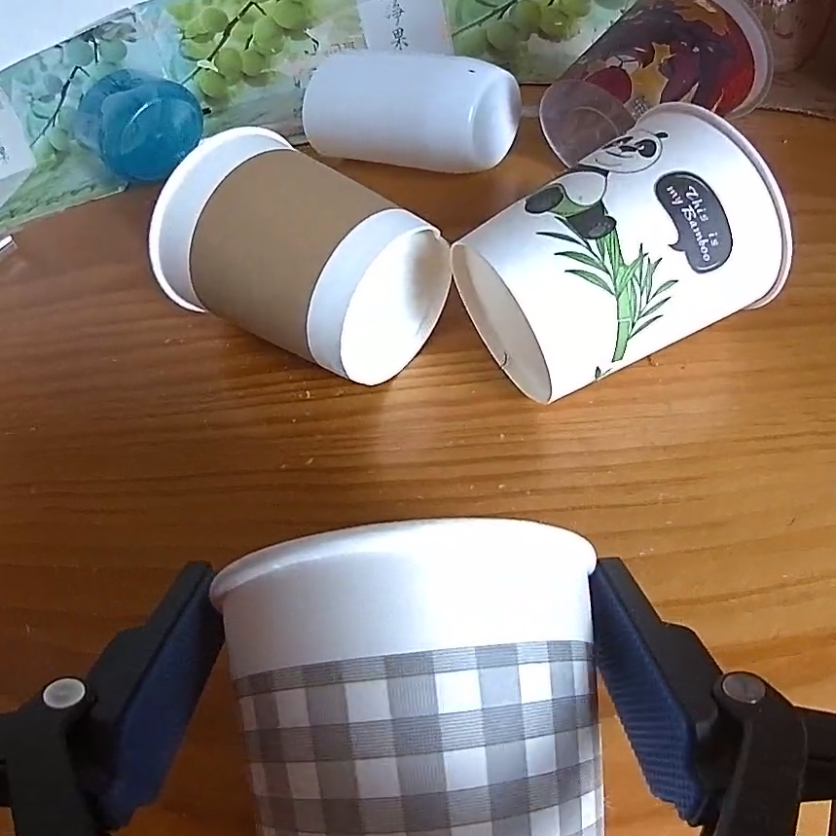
Depth check: which is nearer the camera, the panda cup at 632,251 or the brown-sleeved cup at 291,264? Tell me briefly.
Closer: the panda cup
Could you tell me the width of the brown-sleeved cup at 291,264? Tell me briefly.
It measures about 5.6 cm.
Please compare the white cup at 409,109 and the grey-checked paper cup at 413,746 and say which is nearer to the camera. Tell me briefly.
The grey-checked paper cup, by the look of it.
